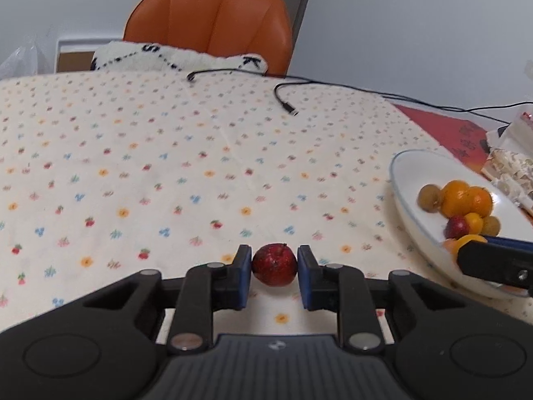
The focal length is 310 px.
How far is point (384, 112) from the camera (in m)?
0.530
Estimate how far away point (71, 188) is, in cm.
19.0
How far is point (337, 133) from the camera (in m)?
0.379
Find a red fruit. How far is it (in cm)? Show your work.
Position in the image: (273, 262)
Endpoints: (274, 243), (274, 286)
Apparent size = 286 − 243 = 43 px
Physical size ≈ 2.3 cm
Depth = focal length × physical size ÷ apparent size = 310 × 2.3 ÷ 43 = 16.6 cm
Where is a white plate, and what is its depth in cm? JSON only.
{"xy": [413, 168], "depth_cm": 30.0}
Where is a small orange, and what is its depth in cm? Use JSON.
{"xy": [482, 200], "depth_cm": 27.6}
